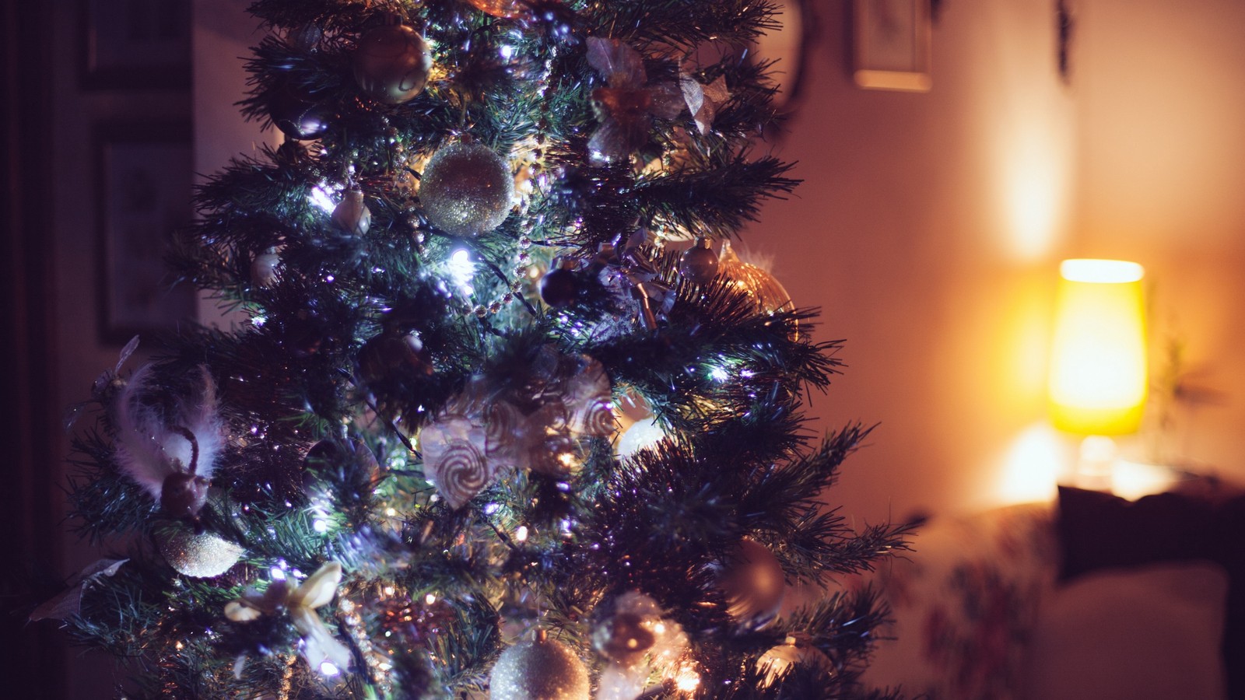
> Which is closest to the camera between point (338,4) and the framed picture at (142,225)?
point (338,4)
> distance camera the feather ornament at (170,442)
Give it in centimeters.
88.6
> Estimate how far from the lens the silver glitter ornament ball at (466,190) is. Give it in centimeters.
86.8
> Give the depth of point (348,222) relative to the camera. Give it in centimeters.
86.9
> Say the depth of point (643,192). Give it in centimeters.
93.3
